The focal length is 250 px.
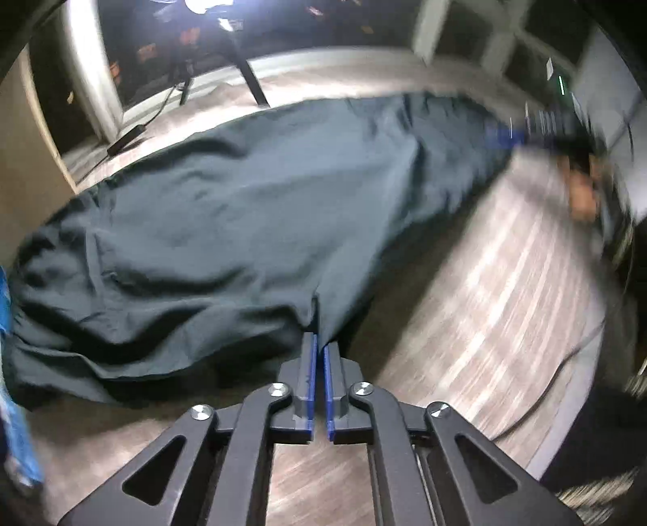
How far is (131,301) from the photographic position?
0.13 m

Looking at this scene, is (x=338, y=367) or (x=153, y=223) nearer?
(x=338, y=367)

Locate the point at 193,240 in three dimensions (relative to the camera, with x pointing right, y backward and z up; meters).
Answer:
(-0.092, -0.161, 0.025)

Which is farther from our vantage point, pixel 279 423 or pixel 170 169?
pixel 170 169

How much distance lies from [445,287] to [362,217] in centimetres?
9.2

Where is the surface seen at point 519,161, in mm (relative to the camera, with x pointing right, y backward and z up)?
(360, -305, 205)

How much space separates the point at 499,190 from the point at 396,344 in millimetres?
267

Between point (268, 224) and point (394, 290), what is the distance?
0.11 m

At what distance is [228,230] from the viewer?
168 mm

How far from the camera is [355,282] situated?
13.9 centimetres

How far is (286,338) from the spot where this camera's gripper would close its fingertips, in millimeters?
19

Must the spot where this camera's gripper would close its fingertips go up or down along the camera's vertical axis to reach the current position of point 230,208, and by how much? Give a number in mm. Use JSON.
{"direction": "up", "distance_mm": 85}

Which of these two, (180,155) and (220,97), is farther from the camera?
(220,97)

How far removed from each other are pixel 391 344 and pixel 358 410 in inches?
4.07

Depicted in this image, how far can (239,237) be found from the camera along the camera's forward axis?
16.5cm

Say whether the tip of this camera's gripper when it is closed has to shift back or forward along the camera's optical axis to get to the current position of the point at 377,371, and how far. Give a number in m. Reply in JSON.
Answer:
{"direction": "forward", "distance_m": 0.028}

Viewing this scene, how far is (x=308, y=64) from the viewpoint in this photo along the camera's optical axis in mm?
374

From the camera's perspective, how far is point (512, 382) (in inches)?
6.20

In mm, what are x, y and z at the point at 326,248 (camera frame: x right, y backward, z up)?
(4, -161, 17)

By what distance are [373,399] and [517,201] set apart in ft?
1.14

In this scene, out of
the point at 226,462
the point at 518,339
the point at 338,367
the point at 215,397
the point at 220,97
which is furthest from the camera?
the point at 220,97

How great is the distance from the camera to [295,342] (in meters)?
0.13

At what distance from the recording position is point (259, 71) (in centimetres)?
34.3

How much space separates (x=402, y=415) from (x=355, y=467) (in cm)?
10.8

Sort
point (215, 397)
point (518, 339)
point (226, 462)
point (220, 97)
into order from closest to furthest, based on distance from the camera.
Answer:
point (226, 462) < point (215, 397) < point (518, 339) < point (220, 97)

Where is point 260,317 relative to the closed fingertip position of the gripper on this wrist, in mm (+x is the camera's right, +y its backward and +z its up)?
(-32, 0, 12)

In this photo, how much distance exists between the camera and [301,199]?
18.6 centimetres
